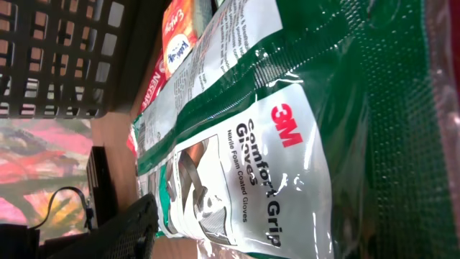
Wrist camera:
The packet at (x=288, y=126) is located 4.3 cm from the end effector's fingertips.
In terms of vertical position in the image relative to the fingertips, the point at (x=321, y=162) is further up.
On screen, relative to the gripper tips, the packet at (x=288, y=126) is higher.
